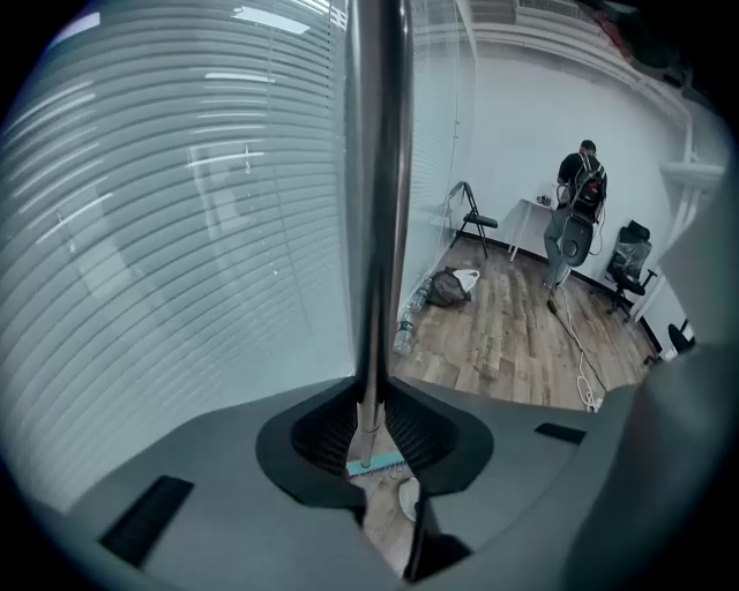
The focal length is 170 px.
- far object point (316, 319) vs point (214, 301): point (316, 319)
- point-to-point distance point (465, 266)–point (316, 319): 1.668 m
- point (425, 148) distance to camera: 0.587 m
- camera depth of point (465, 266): 1.626 m
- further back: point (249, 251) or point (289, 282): point (289, 282)
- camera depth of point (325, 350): 0.500 m
